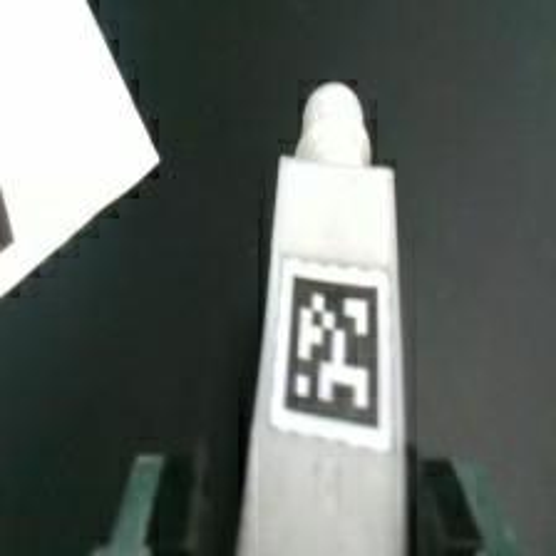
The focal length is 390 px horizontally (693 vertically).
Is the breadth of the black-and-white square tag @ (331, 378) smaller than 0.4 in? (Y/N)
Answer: N
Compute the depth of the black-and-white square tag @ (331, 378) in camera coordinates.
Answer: 8.3 cm
